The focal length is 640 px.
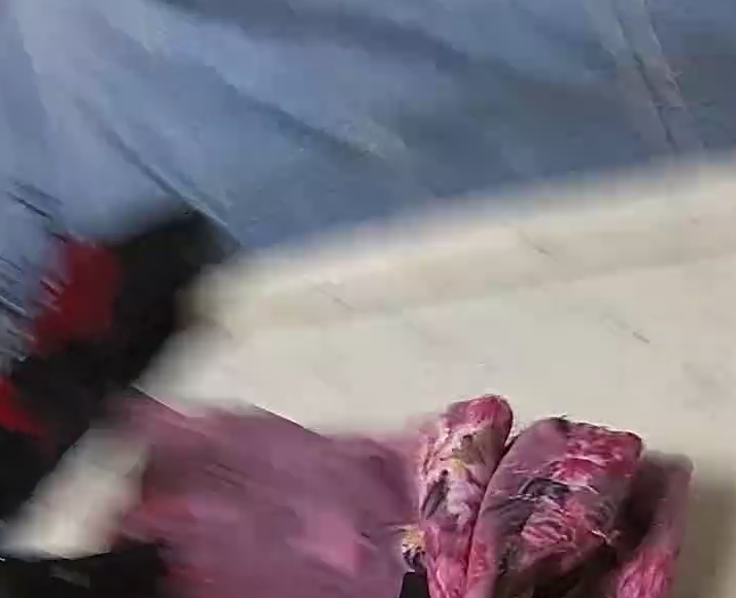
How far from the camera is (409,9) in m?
0.32

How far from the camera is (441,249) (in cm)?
34.3

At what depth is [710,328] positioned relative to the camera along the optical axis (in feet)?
0.65

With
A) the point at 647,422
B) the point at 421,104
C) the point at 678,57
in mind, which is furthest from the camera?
the point at 421,104

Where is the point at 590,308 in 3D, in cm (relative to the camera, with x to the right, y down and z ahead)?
(8.8, 0.2, 24.3)

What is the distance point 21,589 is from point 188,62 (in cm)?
35.8

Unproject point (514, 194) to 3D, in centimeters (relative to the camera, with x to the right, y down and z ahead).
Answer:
(7.5, -5.7, 32.9)

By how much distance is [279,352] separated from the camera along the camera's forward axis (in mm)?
390

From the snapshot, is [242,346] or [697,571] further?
[242,346]

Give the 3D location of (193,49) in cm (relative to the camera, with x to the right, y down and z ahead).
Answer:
(-12.3, -17.4, 40.4)

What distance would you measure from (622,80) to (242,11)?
0.23 m

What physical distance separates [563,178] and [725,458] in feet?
0.62

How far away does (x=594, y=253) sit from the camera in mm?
269

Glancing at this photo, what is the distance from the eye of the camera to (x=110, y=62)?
1.485 feet

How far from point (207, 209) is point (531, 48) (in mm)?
260

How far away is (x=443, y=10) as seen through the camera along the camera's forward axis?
0.31m

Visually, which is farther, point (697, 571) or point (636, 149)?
point (636, 149)

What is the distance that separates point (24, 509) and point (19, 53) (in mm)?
423

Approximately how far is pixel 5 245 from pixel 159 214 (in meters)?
0.28

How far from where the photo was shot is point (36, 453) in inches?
19.20

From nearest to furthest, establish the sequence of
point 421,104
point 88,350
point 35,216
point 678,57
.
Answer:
1. point 678,57
2. point 421,104
3. point 88,350
4. point 35,216

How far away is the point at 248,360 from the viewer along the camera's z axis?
0.41 metres
